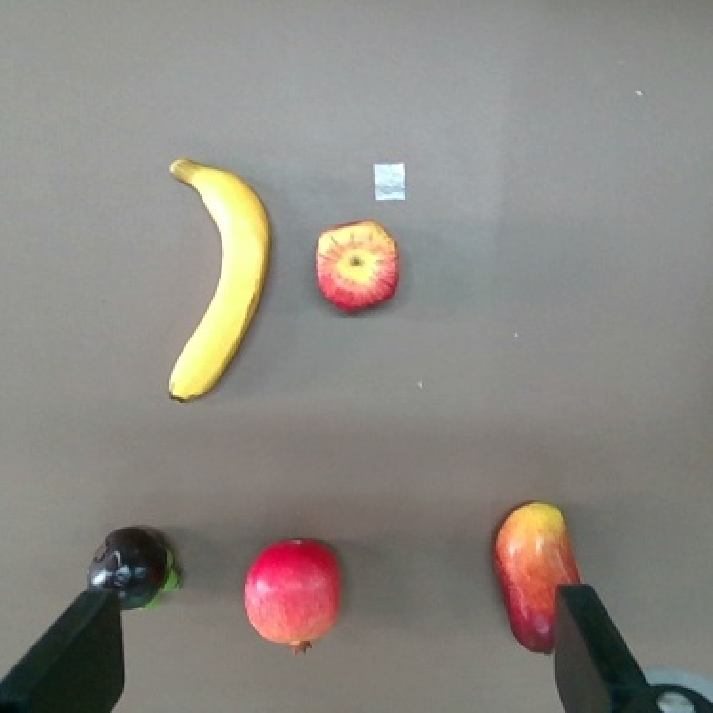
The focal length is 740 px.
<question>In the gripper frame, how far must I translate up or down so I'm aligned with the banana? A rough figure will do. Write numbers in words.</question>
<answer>Up by eleven centimetres</answer>
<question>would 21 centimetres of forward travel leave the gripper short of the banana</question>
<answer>Yes</answer>
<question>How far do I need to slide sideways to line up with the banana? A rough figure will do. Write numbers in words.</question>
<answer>Left by eleven centimetres</answer>
